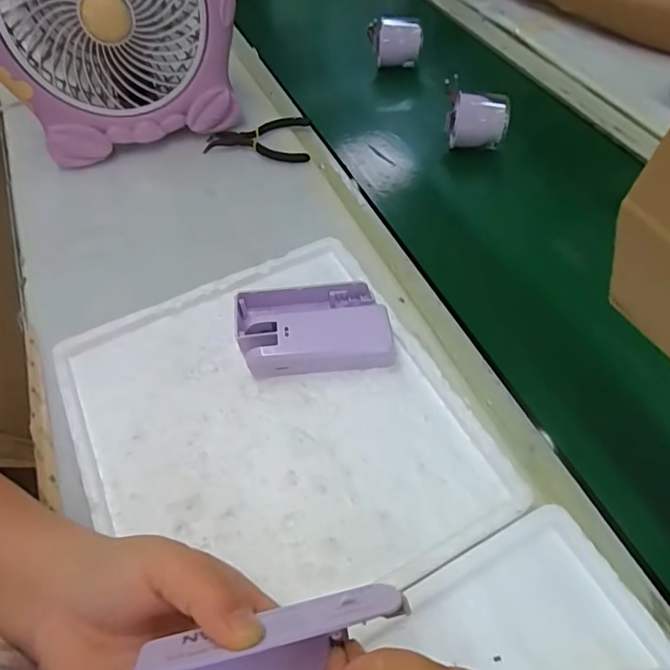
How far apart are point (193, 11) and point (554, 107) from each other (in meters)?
0.45

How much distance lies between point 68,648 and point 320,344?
0.733ft

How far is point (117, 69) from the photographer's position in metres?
0.51

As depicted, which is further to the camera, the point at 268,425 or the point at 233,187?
the point at 233,187

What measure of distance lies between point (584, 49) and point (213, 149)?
50.7cm

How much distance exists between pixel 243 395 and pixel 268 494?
0.258ft

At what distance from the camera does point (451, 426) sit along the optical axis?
1.157ft

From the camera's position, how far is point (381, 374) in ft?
1.25

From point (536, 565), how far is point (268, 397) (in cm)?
20.5

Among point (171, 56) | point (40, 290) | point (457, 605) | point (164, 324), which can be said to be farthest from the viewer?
point (171, 56)

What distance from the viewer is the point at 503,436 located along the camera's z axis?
0.36 meters

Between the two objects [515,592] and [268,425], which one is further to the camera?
[268,425]

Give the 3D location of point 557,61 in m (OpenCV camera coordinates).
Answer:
(0.298, -0.366, 0.672)

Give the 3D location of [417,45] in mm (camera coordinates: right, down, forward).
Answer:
(108, -380, 659)

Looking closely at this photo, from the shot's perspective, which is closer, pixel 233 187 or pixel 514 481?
pixel 514 481

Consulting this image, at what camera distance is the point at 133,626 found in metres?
0.21

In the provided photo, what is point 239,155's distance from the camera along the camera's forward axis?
0.56m

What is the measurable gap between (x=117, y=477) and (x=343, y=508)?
15.4 cm

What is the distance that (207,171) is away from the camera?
1.791 ft

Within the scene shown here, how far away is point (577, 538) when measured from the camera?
301 mm

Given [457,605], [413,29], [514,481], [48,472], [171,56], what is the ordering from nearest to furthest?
[457,605] < [514,481] < [48,472] < [171,56] < [413,29]

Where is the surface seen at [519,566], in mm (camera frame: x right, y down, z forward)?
(109, 137, 296)

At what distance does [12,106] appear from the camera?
2.024 ft
